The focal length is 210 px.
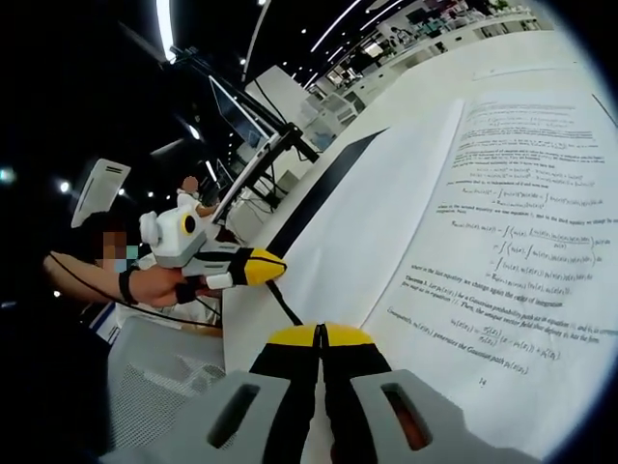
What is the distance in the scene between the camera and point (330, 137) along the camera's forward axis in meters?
3.77

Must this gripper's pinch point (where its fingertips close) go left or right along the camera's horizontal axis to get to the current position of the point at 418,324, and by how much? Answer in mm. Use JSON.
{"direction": "right", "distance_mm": 46}

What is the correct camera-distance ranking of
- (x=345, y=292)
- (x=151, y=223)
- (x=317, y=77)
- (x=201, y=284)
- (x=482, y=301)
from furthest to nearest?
1. (x=317, y=77)
2. (x=201, y=284)
3. (x=151, y=223)
4. (x=345, y=292)
5. (x=482, y=301)

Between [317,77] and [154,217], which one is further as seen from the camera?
[317,77]

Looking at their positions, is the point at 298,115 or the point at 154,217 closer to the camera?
the point at 154,217

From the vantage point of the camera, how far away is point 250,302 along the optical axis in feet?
0.89

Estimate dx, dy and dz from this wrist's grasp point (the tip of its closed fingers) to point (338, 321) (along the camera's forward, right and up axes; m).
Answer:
(0.002, 0.011, 0.005)

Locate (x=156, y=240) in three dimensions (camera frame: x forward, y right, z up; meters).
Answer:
(0.191, -0.193, -0.005)

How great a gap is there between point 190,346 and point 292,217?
0.29 m

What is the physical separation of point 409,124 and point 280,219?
1.013 ft

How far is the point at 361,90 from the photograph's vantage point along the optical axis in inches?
86.12

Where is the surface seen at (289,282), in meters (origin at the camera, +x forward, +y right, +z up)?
(0.215, -0.030, -0.050)

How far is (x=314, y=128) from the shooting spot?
3.78 meters

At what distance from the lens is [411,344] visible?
0.08m

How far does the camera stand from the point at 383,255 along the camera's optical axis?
0.446ft

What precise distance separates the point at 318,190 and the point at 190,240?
229 mm

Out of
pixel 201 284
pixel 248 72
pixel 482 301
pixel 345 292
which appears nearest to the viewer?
pixel 482 301

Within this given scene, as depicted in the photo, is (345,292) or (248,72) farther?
(248,72)

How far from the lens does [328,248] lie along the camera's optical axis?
0.20 metres

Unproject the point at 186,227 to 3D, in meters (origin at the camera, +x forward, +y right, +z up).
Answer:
(0.211, -0.157, 0.010)

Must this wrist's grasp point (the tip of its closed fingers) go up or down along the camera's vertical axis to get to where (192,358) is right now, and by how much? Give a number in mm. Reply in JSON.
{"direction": "down", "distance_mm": 119}

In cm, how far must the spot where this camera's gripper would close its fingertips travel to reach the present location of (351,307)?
2.4

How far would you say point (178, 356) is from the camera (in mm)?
207

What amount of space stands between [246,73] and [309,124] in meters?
1.90

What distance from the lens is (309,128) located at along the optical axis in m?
3.78

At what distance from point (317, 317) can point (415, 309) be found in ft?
0.26

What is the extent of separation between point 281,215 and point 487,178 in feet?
1.32
